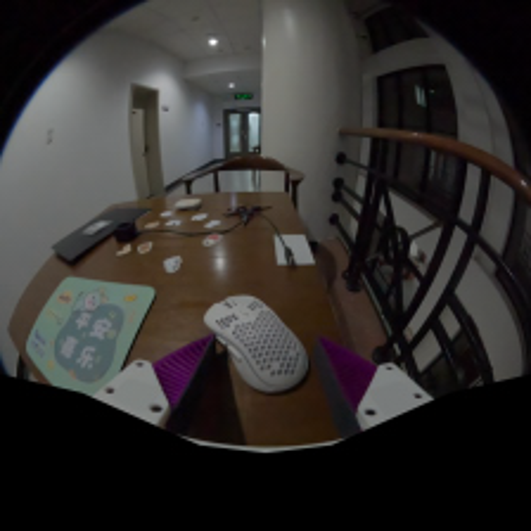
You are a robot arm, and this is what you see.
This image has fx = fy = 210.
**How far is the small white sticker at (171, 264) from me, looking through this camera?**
around 32.2 centimeters

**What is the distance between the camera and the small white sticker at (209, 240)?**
around 39.0 centimeters

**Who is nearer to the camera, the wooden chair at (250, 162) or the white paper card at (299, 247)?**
the white paper card

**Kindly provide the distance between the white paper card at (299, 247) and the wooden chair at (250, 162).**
around 108.6 centimeters

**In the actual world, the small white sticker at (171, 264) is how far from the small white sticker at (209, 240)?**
around 9.5 centimeters

